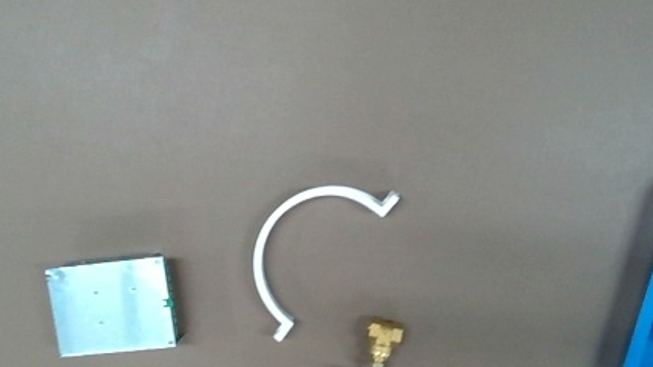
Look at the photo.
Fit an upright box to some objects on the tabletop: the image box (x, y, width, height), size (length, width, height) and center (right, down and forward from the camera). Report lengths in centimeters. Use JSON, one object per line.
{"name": "white curved plastic part", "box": [253, 185, 147, 157], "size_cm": [19.7, 9.2, 2.2], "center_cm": [-2.3, 6.3, 63.2]}

